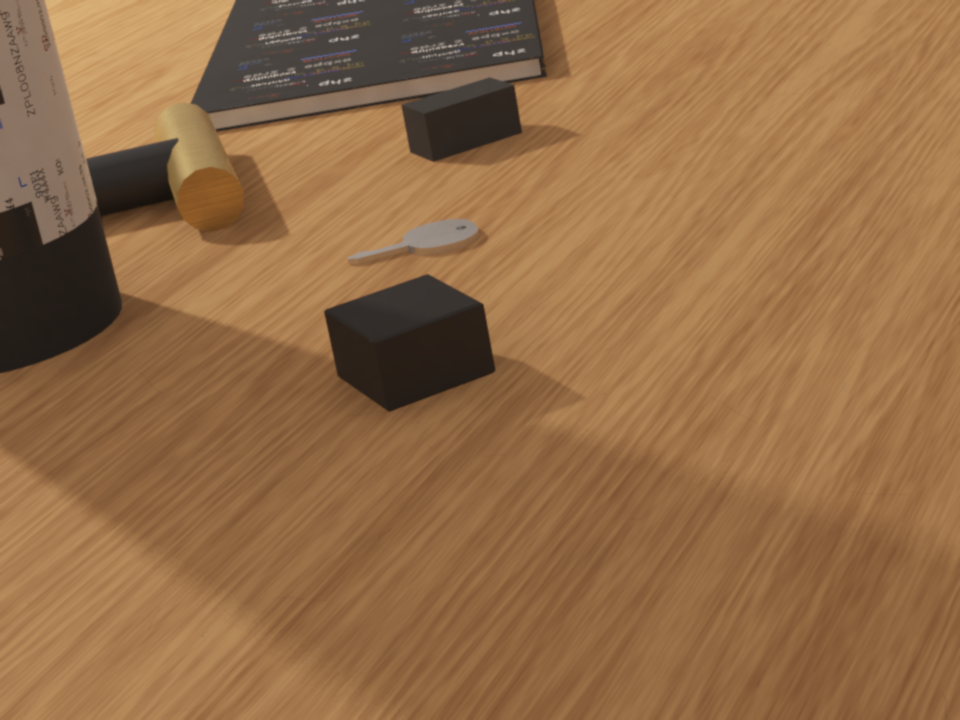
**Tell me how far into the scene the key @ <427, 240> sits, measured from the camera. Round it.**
Roughly 73 cm.

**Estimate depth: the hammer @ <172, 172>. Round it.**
81 cm, roughly.

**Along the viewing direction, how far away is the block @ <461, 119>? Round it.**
Estimated at 83 cm.

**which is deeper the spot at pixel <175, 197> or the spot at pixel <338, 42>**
Probably the spot at pixel <338, 42>.

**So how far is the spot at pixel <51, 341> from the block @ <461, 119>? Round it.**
Roughly 22 cm in a straight line.

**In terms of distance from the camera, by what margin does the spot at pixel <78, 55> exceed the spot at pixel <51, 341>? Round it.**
Around 43 cm, I think.

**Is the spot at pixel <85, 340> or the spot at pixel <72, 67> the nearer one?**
The spot at pixel <85, 340> is in front.

